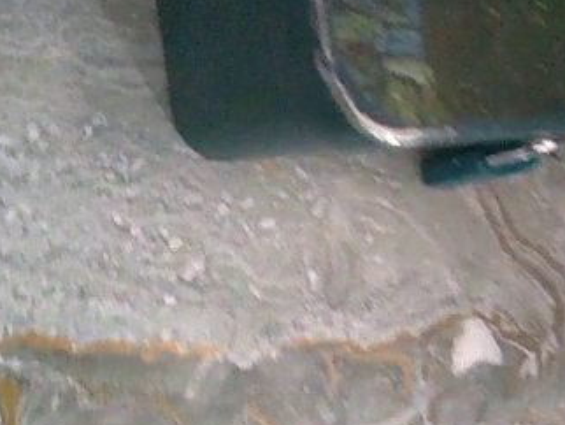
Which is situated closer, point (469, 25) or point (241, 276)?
point (469, 25)

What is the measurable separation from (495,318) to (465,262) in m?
0.023

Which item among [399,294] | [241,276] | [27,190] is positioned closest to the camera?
[27,190]

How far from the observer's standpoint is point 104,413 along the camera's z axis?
16.2cm

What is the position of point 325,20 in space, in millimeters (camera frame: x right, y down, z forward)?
(7, -28, 103)

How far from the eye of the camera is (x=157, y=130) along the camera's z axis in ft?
0.555

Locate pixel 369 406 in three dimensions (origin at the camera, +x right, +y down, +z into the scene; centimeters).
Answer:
(2.5, 5.6, 19.4)

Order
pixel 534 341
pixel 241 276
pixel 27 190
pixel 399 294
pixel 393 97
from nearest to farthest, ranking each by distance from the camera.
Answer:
pixel 393 97 → pixel 27 190 → pixel 241 276 → pixel 399 294 → pixel 534 341

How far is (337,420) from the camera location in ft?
0.621

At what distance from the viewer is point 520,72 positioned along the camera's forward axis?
121 mm

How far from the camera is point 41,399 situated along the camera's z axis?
0.512ft

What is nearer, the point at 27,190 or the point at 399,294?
the point at 27,190

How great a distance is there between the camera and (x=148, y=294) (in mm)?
167

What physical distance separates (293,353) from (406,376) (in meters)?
0.039

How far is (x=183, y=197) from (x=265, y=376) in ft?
0.165

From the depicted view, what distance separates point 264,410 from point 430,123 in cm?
9.9

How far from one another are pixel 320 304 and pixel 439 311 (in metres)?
0.042

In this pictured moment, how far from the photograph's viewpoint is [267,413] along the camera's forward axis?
0.180 meters

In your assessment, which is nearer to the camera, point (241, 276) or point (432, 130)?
point (432, 130)

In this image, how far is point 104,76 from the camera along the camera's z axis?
164 mm

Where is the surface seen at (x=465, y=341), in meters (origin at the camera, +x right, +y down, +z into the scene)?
(0.058, 0.041, 0.211)

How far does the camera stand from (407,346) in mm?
201
